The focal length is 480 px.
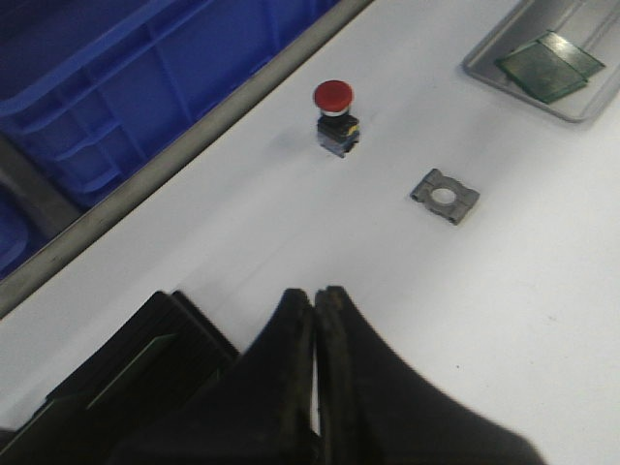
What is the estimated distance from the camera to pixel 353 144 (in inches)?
19.69

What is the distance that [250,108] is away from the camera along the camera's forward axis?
548 mm

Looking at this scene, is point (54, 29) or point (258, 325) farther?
point (54, 29)

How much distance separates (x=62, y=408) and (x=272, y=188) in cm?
26.2

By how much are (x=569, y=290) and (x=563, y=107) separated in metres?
0.204

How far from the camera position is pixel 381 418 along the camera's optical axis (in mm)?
61

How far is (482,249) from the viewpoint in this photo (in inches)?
17.01

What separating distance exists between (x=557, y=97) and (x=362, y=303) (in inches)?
12.09

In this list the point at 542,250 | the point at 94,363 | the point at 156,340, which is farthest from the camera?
the point at 542,250

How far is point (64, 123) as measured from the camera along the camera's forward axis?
379 millimetres

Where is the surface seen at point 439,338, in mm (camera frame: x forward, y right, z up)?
(397, 106, -104)

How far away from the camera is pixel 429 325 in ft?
1.324

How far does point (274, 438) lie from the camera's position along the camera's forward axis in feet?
0.182

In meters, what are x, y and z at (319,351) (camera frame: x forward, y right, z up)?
(0.109, 0.002, -0.031)

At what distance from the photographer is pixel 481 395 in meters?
0.371

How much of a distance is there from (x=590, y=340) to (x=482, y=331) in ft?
0.266

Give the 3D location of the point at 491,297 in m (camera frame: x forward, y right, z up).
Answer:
(0.409, 0.154, -0.072)

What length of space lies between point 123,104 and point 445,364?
346 millimetres

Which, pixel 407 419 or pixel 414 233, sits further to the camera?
pixel 414 233

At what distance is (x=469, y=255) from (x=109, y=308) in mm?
330

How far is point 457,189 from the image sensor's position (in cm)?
45.7

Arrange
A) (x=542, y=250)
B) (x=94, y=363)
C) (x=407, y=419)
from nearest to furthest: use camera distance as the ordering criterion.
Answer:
(x=407, y=419) → (x=94, y=363) → (x=542, y=250)

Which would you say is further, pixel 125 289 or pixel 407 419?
pixel 125 289
